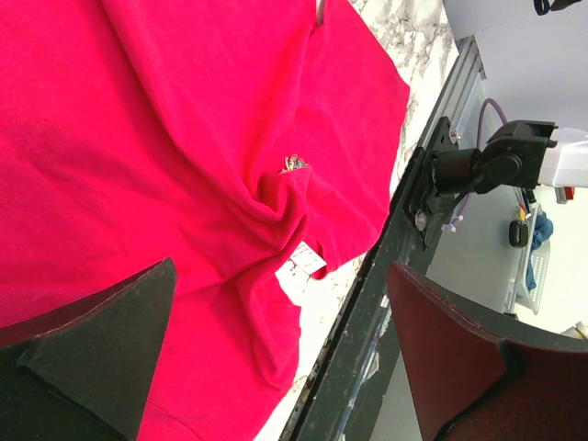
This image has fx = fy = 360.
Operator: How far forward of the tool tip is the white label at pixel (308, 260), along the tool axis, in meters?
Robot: 0.081 m
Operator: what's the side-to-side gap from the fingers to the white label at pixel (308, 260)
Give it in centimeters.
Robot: 1.6 cm to the right
